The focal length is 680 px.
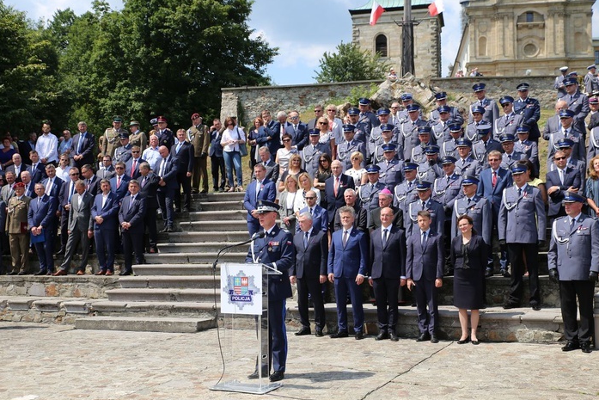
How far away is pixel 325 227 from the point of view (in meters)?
10.3

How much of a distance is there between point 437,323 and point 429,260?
85cm

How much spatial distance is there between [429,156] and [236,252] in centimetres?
386

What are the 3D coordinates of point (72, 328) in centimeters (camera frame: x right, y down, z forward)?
(-383, 216, 1151)

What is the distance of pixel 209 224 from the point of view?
44.7 feet

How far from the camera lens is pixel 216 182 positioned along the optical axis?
15.4m

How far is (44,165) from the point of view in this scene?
15.5 meters

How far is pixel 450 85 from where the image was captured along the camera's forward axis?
82.5ft

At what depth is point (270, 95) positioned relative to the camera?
86.2 ft

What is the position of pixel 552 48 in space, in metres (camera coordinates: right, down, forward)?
(25.11, -15.03, 68.24)

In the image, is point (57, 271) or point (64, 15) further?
point (64, 15)

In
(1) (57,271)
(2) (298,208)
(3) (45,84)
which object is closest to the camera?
(2) (298,208)

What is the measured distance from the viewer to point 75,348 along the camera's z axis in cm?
919

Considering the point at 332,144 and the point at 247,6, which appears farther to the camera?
the point at 247,6

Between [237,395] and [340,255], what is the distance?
3489 millimetres

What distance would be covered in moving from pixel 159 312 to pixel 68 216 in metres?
3.78

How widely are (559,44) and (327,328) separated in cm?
6555

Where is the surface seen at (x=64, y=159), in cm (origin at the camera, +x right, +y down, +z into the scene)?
(-504, -86, 1459)

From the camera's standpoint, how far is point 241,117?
26244mm

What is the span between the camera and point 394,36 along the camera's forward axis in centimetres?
6112

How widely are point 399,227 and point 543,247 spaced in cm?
258

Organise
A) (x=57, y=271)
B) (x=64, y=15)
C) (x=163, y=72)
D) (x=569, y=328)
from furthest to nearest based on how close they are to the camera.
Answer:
(x=64, y=15), (x=163, y=72), (x=57, y=271), (x=569, y=328)

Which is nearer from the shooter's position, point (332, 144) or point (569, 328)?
point (569, 328)
